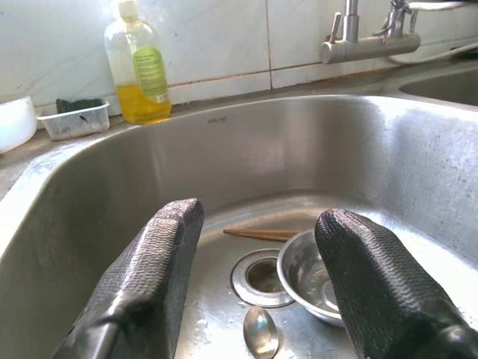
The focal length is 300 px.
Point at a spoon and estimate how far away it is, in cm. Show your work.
Position in the image: (261, 330)
Edge pixels: (245, 341), (275, 325)
Span in pixels = √((275 - 245)² + (341 - 325)²) = 34 px
Real span ≈ 3.6 cm
Distance from the camera = focal length · real span / span in pixels = 300 · 3.6 / 34 = 31.8 cm
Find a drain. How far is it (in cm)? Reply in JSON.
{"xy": [262, 277], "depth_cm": 41.1}
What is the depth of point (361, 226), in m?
0.081
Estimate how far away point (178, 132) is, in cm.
43.4
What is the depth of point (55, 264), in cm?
22.9
